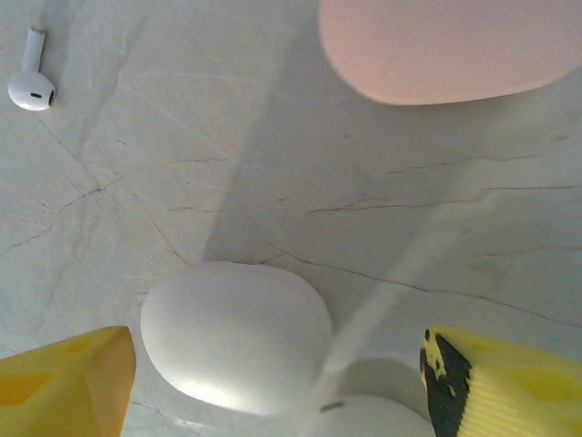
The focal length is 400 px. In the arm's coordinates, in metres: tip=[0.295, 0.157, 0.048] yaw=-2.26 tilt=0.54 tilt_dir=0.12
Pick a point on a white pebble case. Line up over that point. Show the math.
White pebble case: pixel (236, 335)
Going straight down, the gripper lands at: (312, 308)
Offset right in the picture ≈ -0.018 m
Offset up in the picture ≈ -0.007 m
Picture right, in the arm's axes = (cos(yaw), sin(yaw)) = (cos(-2.26), sin(-2.26)) = (-0.636, -0.772)
Picture up, in the arm's axes = (-sin(yaw), cos(yaw)) = (0.772, -0.636)
Move = offset right × picture right + offset up × picture up = -0.018 × (-0.636, -0.772) + (-0.007) × (0.772, -0.636) = (0.006, 0.018) m
Target = tip + move = (0.295, 0.157) + (0.006, 0.018) = (0.301, 0.175) m
Distance to move = √(0.006² + 0.018²) = 0.019 m
Lined up already (within 0.02 m)? 0.019 < 0.02, so yes
